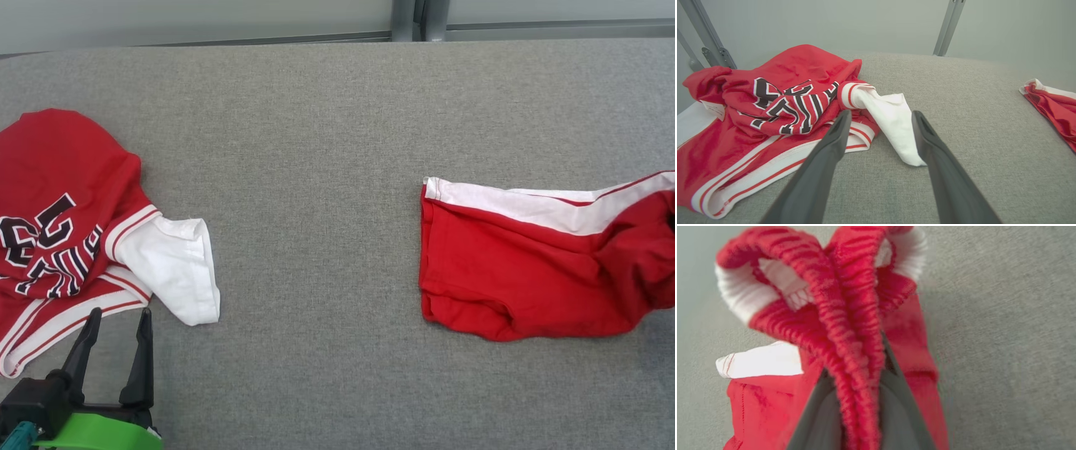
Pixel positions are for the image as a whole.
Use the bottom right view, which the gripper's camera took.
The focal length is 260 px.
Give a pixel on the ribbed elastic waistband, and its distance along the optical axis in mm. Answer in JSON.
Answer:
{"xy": [851, 301], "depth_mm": 77}

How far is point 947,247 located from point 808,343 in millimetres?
148

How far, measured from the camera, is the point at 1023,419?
0.14 meters

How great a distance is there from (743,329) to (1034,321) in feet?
1.02

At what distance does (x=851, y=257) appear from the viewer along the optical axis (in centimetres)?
7.7

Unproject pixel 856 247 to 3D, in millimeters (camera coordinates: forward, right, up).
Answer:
(78, -6, 28)

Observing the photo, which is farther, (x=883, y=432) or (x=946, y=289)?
(x=946, y=289)

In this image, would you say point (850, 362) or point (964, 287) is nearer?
point (850, 362)

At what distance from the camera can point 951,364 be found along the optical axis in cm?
16.7

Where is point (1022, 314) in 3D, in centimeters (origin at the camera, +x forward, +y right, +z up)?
(15.2, 8.1, 1.3)

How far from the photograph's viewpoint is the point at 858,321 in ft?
0.25

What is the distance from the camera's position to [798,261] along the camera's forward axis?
68mm

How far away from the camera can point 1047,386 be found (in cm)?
13.9

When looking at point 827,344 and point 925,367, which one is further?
point 925,367

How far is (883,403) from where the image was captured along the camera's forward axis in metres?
0.07

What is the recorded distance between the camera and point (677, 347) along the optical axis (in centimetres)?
47.5

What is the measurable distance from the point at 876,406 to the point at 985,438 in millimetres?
103

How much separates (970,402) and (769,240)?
13.7 centimetres
